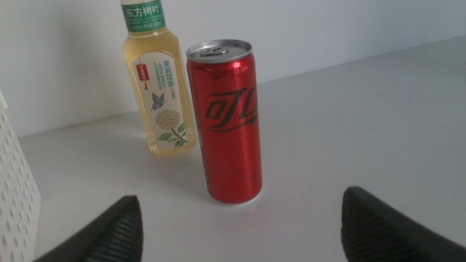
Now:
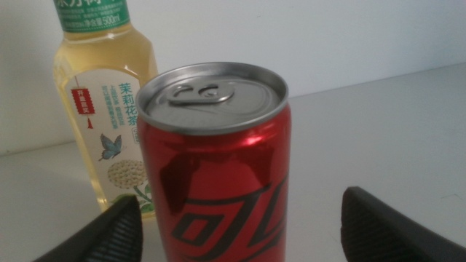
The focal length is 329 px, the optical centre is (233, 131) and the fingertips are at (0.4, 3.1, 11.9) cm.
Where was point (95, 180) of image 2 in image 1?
[146, 125]
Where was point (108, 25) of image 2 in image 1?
[155, 27]
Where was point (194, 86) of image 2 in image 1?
[210, 49]
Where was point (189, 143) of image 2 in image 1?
[211, 67]
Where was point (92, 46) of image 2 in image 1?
[146, 39]
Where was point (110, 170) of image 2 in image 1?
[157, 116]
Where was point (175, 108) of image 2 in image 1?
[203, 57]
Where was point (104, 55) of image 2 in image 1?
[153, 44]
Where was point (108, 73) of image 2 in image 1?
[157, 54]
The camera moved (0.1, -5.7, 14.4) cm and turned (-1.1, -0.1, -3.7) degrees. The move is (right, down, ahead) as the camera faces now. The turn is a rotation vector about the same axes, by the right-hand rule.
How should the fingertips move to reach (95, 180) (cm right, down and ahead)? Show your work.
In image 1: (146, 125)
Lens distortion: small
Corrected for the turn = (146, 125) rotated by (1.1, 0.1, 3.7) degrees = (147, 113)
Parallax in y = 113 − 180 = -67 px
Pixels from centre = 113 − 131 = -18 px
Depth = (focal length × move down − pixels from centre × move ahead) ÷ parallax = (329 × (-5.7) − (-18) × 14.4) ÷ (-67) = (-1875.3 − (-259.2)) ÷ (-67) = -1616.1 ÷ (-67) = 24.1 cm
Right of the camera = (x − centre x) × depth ÷ focal length = (95 − 233) × 24.1 ÷ 329 = -10.1 cm
Down from the camera = (y − centre y) × depth ÷ focal length = (180 − 131) × 24.1 ÷ 329 = 3.6 cm
Offset = (right, down, depth) − fingertips = (-10.1, 3.6, 24.1) − (0.4, 3.1, 11.9) = (-10.5, 0.5, 12.2) cm
Between the fingers? no
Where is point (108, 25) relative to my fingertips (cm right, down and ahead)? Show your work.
In image 1: (155, 27)
Lens distortion: small
Corrected for the turn = (155, 27) rotated by (1.1, 0.1, 3.7) degrees = (162, 15)
Parallax in x = 162 − 108 = 54 px
Pixels from centre = 162 − 233 = -71 px
Depth = (focal length × move right − pixels from centre × move ahead) ÷ parallax = (329 × 0.1 − (-71) × 14.4) ÷ 54 = (32.9 − (-1022.4)) ÷ 54 = 1055.3 ÷ 54 = 19.5 cm
Right of the camera = (x − centre x) × depth ÷ focal length = (108 − 233) × 19.5 ÷ 329 = -7.4 cm
Down from the camera = (y − centre y) × depth ÷ focal length = (25 − 131) × 19.5 ÷ 329 = -6.3 cm
Offset = (right, down, depth) − fingertips = (-7.4, -6.3, 19.5) − (0.4, 3.1, 11.9) = (-7.8, -9.4, 7.6) cm
Between the fingers? no
